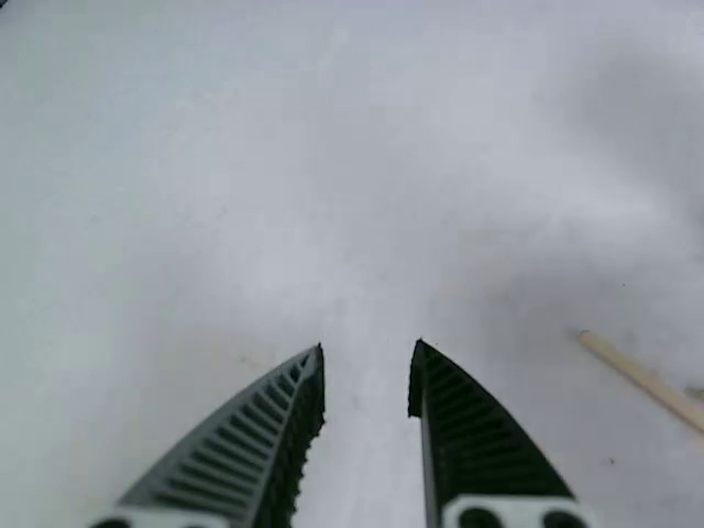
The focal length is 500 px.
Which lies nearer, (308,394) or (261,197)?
(308,394)

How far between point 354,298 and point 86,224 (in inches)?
5.19

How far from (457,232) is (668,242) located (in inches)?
3.29

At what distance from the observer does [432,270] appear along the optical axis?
0.208 metres

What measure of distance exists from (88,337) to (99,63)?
16.3 cm

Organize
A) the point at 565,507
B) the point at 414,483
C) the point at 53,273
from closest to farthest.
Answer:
1. the point at 565,507
2. the point at 414,483
3. the point at 53,273

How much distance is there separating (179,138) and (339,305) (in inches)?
4.85

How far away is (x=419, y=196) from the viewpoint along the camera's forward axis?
224 mm

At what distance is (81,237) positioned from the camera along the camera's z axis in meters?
0.232

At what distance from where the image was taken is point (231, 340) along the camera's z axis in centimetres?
20.2

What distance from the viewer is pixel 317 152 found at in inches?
9.45

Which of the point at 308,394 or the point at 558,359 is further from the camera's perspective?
the point at 558,359

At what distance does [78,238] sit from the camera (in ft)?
0.760

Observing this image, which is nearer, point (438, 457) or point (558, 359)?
point (438, 457)

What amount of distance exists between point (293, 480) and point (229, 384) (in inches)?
3.92

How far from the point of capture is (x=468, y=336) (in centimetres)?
19.4

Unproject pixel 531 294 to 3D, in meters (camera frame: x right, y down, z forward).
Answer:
(0.076, 0.014, 0.199)

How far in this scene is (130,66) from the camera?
27.9 cm

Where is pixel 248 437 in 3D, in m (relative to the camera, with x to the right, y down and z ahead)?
(-0.018, 0.034, 0.096)

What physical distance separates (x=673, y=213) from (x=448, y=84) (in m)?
0.117

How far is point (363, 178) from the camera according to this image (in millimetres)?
231

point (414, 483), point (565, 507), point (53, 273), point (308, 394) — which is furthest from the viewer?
point (53, 273)

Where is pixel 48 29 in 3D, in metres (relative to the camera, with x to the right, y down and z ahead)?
(-0.176, -0.138, 0.301)
